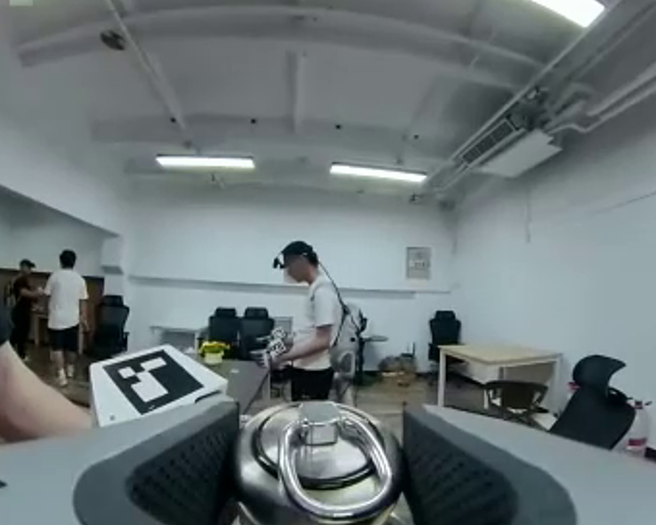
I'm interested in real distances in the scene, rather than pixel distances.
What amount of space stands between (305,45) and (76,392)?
4.35 m

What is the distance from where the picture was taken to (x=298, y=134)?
3538 mm

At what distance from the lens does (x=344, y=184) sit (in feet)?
14.67

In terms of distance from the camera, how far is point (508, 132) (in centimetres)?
241.5

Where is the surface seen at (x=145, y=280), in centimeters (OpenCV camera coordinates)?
(-306.6, 30.8, 443.7)

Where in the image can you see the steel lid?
(311,489)

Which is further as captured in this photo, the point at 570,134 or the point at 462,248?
the point at 462,248

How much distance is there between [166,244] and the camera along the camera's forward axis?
4475 mm

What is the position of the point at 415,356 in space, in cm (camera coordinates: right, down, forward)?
(145.0, 154.3, 460.2)

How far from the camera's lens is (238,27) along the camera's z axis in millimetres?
2027

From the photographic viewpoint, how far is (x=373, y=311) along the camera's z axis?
4628 millimetres

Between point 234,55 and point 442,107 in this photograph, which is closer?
point 234,55

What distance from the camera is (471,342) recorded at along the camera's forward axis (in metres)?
4.05

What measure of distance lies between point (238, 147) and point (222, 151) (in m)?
0.26

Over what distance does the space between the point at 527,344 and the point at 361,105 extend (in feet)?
10.93

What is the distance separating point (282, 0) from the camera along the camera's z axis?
1.87m

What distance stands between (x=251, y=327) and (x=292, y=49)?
342.6 centimetres
